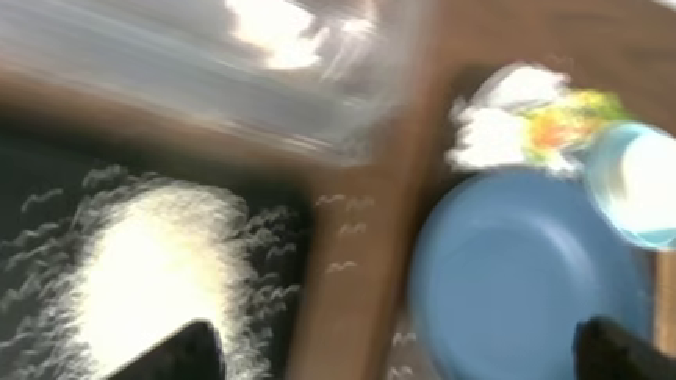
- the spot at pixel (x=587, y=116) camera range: 0.46 m.
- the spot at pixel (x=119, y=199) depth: 0.37 m.
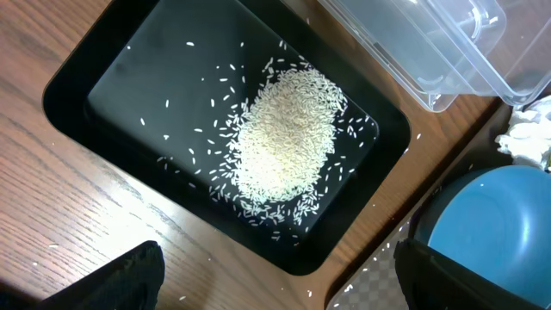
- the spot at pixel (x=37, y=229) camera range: 0.25 m.
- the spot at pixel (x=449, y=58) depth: 0.23 m.
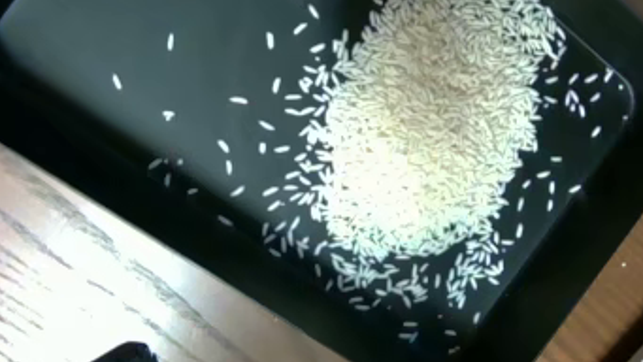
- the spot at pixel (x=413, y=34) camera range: 0.27 m.
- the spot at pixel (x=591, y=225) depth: 0.28 m.
